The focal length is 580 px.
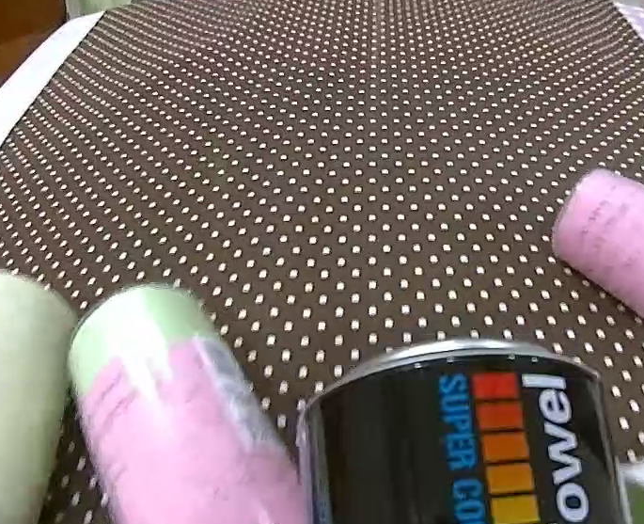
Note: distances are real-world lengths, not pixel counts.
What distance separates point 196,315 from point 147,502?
78 millimetres

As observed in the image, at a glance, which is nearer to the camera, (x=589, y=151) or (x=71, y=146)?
(x=589, y=151)

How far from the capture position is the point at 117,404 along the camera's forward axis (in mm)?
192

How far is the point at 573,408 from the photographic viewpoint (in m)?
0.087

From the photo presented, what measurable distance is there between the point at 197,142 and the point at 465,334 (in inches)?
9.49

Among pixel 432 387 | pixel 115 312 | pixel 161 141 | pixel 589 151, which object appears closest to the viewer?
pixel 432 387

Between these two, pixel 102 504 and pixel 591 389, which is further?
pixel 102 504

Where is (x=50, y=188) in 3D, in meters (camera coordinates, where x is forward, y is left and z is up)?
(0.393, 0.201, 0.063)

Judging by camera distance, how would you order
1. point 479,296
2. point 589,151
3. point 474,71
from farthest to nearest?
point 474,71
point 589,151
point 479,296

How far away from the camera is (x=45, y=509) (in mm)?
227

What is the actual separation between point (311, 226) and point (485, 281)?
0.102m

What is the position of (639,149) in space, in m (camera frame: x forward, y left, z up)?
(0.374, -0.222, 0.094)

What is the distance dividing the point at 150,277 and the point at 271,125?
0.148 meters

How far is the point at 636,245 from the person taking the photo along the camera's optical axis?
0.244m

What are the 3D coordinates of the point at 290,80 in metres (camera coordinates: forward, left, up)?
(0.453, 0.031, 0.146)

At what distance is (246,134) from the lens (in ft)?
1.322

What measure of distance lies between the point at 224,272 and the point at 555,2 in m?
0.505

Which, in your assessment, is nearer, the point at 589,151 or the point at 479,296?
the point at 479,296

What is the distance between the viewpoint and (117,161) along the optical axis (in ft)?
1.321

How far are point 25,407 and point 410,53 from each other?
0.402 metres

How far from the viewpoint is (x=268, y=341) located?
278mm

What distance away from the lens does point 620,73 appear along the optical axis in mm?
457

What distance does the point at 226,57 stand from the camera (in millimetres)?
496
